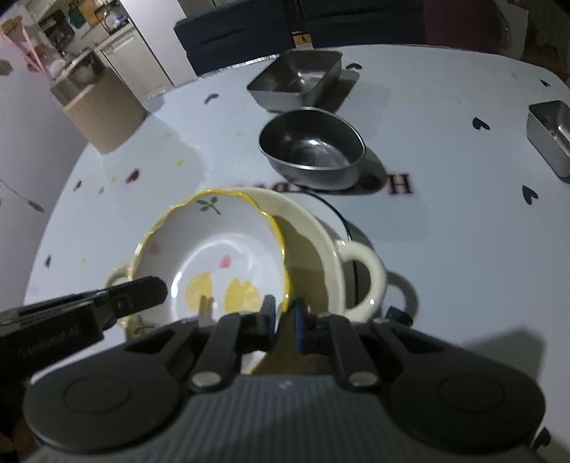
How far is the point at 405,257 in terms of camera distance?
0.765ft

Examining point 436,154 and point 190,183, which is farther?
point 190,183

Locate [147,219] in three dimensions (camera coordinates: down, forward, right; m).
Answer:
(-0.036, 0.348, -0.205)

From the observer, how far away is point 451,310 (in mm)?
201

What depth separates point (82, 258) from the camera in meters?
0.370

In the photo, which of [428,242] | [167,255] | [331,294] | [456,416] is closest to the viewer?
[456,416]

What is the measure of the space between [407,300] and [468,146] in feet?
0.709

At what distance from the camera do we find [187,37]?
630 mm

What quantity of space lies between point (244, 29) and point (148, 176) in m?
0.609

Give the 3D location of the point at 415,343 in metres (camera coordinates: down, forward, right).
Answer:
(0.031, 0.072, 0.040)

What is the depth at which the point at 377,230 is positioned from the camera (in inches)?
9.94

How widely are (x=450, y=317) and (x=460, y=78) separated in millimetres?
392

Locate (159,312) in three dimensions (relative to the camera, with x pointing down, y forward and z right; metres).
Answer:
(0.055, 0.190, -0.104)

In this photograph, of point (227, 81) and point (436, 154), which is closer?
point (436, 154)

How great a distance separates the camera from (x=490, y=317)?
0.185 meters

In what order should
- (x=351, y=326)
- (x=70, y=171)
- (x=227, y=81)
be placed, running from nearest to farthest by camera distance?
(x=351, y=326), (x=227, y=81), (x=70, y=171)

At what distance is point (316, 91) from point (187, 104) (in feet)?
0.971

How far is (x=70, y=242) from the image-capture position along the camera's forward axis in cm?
40.5

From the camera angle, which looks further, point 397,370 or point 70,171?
point 70,171

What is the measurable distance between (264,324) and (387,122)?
316 mm

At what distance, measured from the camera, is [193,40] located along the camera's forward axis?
2.117 feet

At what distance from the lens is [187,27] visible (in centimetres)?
59.4

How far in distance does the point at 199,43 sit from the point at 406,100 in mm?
745
